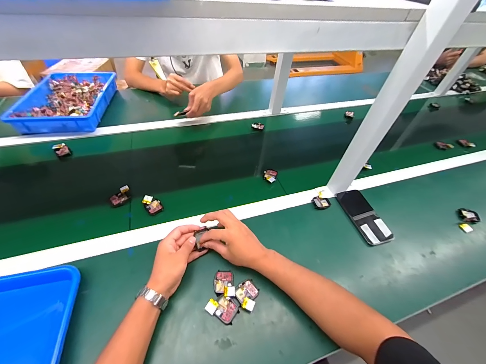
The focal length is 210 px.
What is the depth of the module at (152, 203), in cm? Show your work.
Opposite edges: (145, 194), (156, 213)
Physical size ≈ 5.5 cm
Size in pixels = √((156 - 145)² + (213 - 194)²) = 22 px
Depth = focal length × physical size / size in pixels = 210 × 5.5 / 22 = 52.5 cm
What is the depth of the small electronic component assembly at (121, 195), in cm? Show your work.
Opposite edges: (111, 206), (129, 188)
Physical size ≈ 6.5 cm
Size in pixels = √((129 - 111)² + (206 - 188)²) = 25 px
Depth = focal length × physical size / size in pixels = 210 × 6.5 / 25 = 54.6 cm
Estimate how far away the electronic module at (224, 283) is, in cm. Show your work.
Opposite edges: (226, 270), (226, 296)
Physical size ≈ 5.2 cm
Size in pixels = 296 - 270 = 26 px
Depth = focal length × physical size / size in pixels = 210 × 5.2 / 26 = 42.0 cm
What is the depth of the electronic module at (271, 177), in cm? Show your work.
Opposite edges: (262, 175), (277, 175)
Physical size ≈ 4.3 cm
Size in pixels = 277 - 262 = 15 px
Depth = focal length × physical size / size in pixels = 210 × 4.3 / 15 = 60.2 cm
